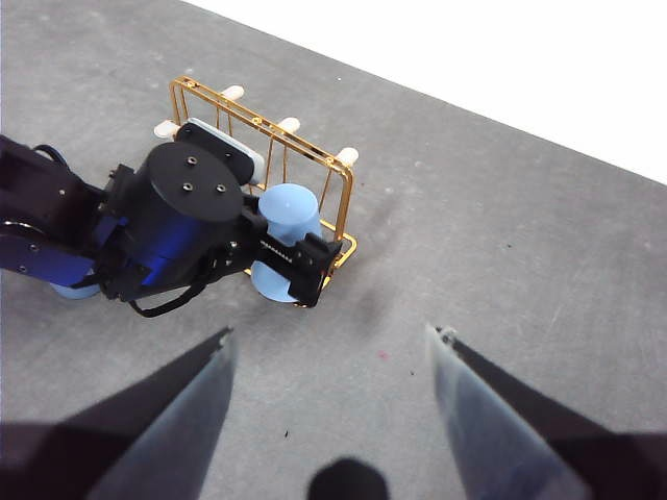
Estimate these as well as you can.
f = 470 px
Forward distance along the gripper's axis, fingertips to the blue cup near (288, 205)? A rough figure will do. Approx. 12 in.
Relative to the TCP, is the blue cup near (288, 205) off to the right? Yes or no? No.
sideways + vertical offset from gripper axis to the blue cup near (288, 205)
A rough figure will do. 2 in left, 2 in down.
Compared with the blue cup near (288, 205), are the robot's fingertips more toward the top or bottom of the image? Bottom.
